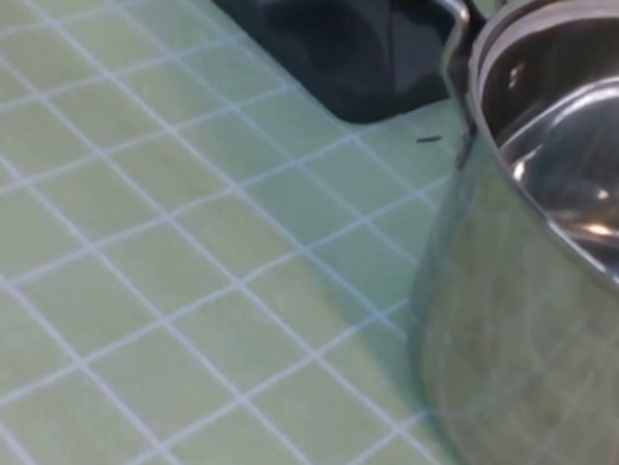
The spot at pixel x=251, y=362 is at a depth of 42.2 centimeters.
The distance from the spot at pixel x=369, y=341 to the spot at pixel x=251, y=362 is 5.4 centimeters.
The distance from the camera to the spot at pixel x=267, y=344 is 43.0 centimeters.
